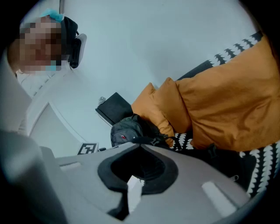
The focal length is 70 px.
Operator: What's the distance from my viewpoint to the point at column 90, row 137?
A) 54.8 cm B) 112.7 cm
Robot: B
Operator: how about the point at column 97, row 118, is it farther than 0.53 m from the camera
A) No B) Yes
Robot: B
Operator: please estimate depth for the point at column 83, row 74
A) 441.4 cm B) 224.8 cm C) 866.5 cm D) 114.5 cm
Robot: D
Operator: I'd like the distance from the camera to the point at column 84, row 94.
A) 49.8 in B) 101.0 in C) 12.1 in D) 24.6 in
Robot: A
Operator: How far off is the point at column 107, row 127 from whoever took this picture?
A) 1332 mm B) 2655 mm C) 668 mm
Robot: A
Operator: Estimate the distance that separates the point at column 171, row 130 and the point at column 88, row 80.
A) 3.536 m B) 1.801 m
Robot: B
